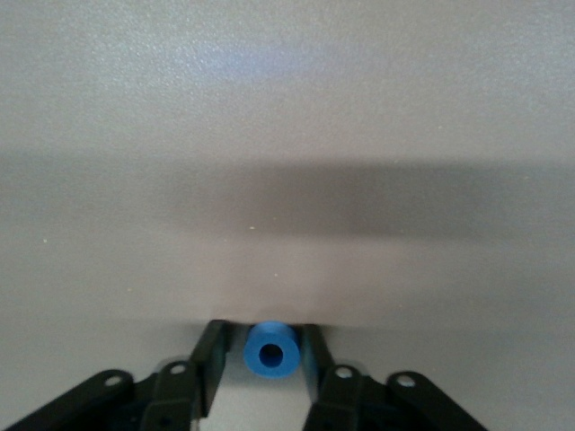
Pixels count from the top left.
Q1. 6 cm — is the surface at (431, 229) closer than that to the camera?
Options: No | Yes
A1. No

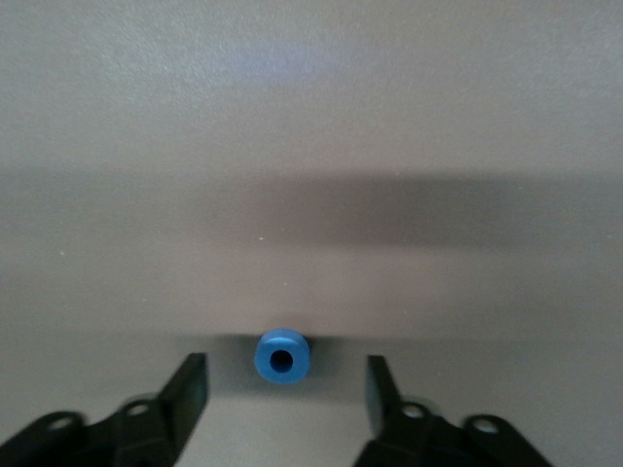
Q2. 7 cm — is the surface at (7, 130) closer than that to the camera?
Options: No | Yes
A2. No

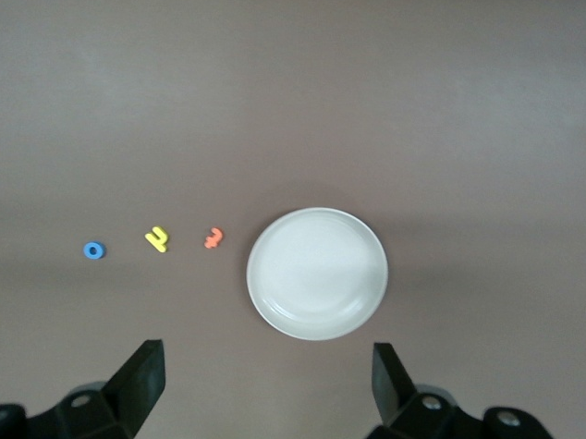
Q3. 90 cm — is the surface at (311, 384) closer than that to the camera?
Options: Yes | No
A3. Yes

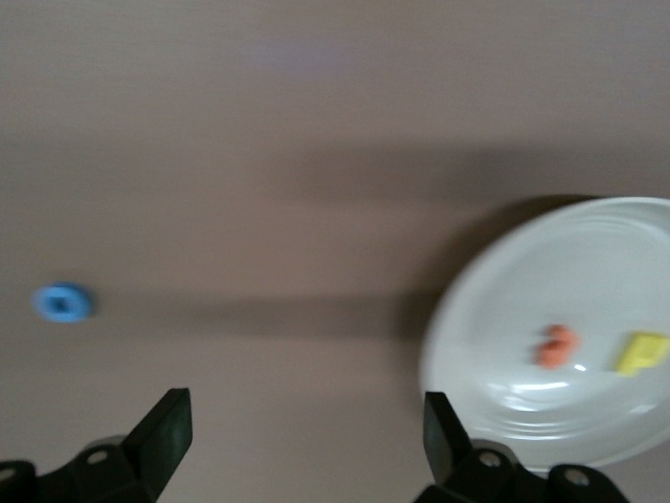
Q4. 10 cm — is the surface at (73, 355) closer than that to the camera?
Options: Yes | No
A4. No

